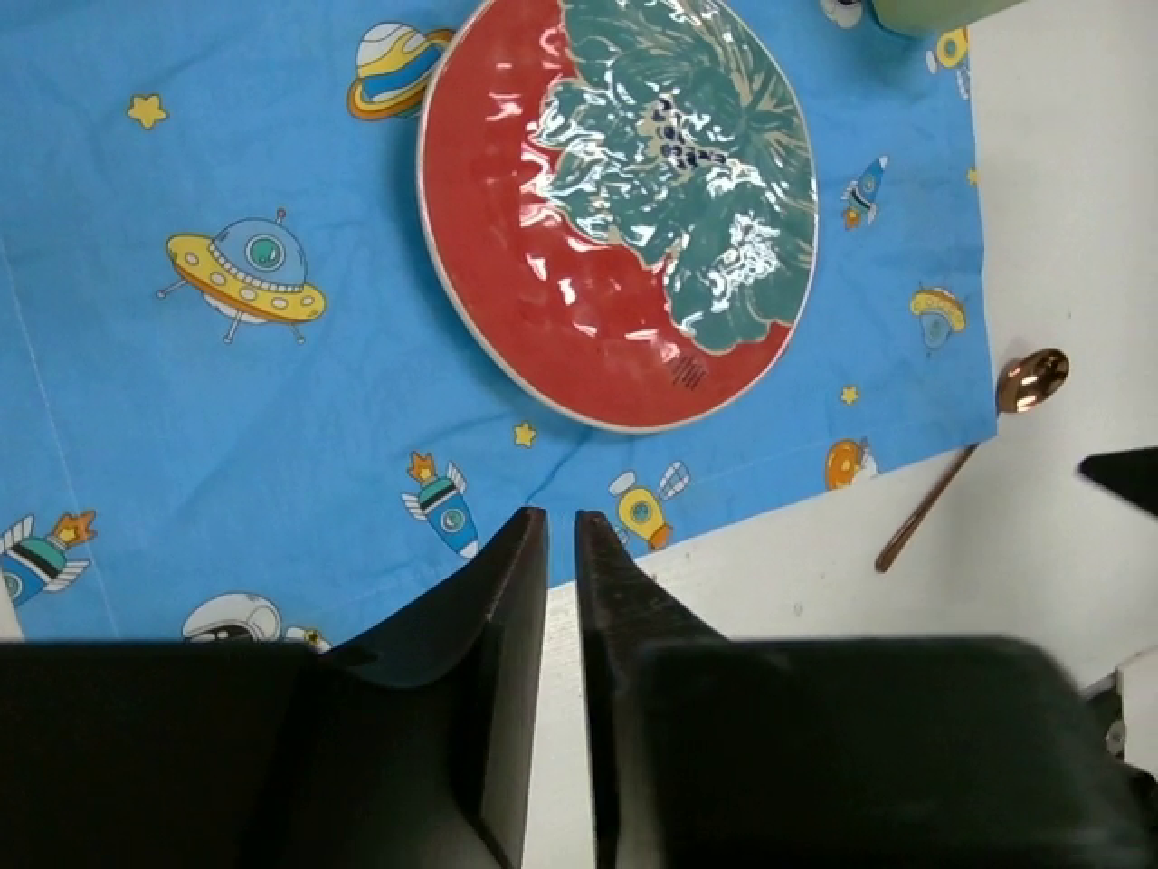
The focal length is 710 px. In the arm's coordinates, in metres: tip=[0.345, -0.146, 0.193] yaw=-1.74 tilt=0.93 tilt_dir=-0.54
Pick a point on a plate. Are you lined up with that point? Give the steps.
Plate: pixel (617, 176)
Going straight down, the gripper lands at: (390, 466)
Error right in the picture ≈ 0.107 m
Error up in the picture ≈ 0.136 m
Picture right, in the arm's axes = (cos(yaw), sin(yaw)) = (cos(-1.74), sin(-1.74)) = (-0.168, -0.986)
Picture up, in the arm's axes = (-sin(yaw), cos(yaw)) = (0.986, -0.168)
Move = error right × picture right + error up × picture up = 0.107 × (-0.168, -0.986) + 0.136 × (0.986, -0.168) = (0.116, -0.128) m
Target = tip + move = (0.345, -0.146) + (0.116, -0.128) = (0.461, -0.274) m
Length of the move = √(0.116² + (-0.128)²) = 0.173 m
Lined up (within 0.02 m)? 0.173 ≥ 0.02, so no
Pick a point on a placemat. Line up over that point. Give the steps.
Placemat: pixel (239, 466)
Going straight down, the gripper lands at: (390, 466)
Error right in the picture ≈ -0.059 m
Error up in the picture ≈ 0.003 m
Picture right, in the arm's axes = (cos(yaw), sin(yaw)) = (cos(-1.74), sin(-1.74)) = (-0.168, -0.986)
Picture up, in the arm's axes = (-sin(yaw), cos(yaw)) = (0.986, -0.168)
Move = error right × picture right + error up × picture up = -0.059 × (-0.168, -0.986) + 0.003 × (0.986, -0.168) = (0.013, 0.058) m
Target = tip + move = (0.345, -0.146) + (0.013, 0.058) = (0.358, -0.088) m
Length of the move = √(0.013² + 0.058²) = 0.059 m
Already lined up (within 0.02 m)? 0.059 ≥ 0.02, so no
